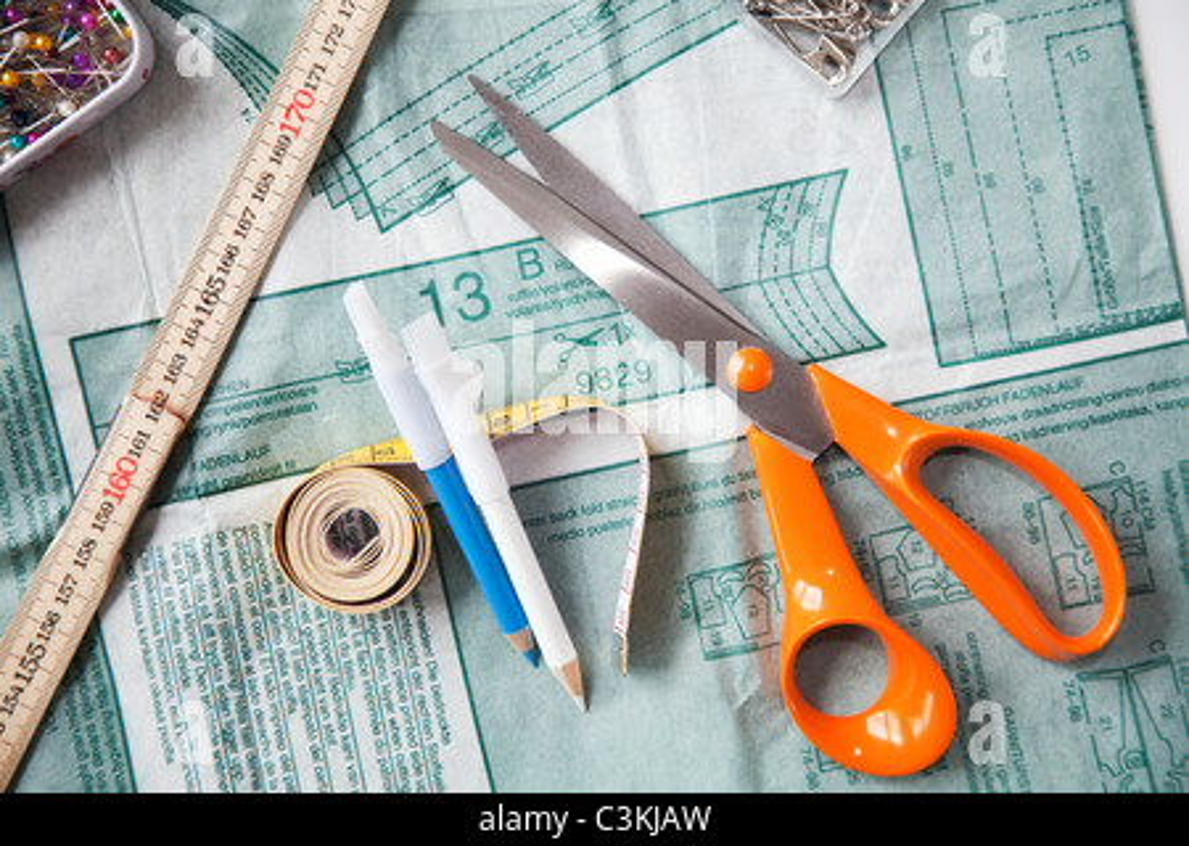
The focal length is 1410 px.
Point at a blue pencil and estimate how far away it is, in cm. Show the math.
Position in the image: (439, 466)
Edge pixels: (352, 286), (535, 664)
Apparent size = √((535 - 352)² + (664 - 286)²) = 420 px
Real size ≈ 10.4 cm
Distance from the camera = focal length · real size / apparent size = 1410 · 10.4 / 420 = 34.9 cm
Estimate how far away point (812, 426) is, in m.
0.349
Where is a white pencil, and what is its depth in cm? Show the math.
Position in the image: (492, 490)
Edge pixels: (418, 321), (582, 707)
Apparent size = √((582 - 418)² + (707 - 321)²) = 419 px
Real size ≈ 10.4 cm
Distance from the camera = focal length · real size / apparent size = 1410 · 10.4 / 419 = 35.0 cm
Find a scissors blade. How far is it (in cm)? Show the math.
Position in the image: (659, 302)
Edge pixels: (437, 122), (833, 440)
Apparent size = √((833 - 437)² + (440 - 122)²) = 508 px
Real size ≈ 12.6 cm
Distance from the camera = focal length · real size / apparent size = 1410 · 12.6 / 508 = 35.0 cm
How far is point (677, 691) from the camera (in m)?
0.368
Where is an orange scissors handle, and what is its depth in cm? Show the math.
Position in the image: (849, 601)
Edge pixels: (860, 389), (939, 754)
Apparent size = √((939 - 860)² + (754 - 389)²) = 373 px
Real size ≈ 9.2 cm
Distance from the camera = focal length · real size / apparent size = 1410 · 9.2 / 373 = 34.8 cm
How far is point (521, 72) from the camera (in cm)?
37.1
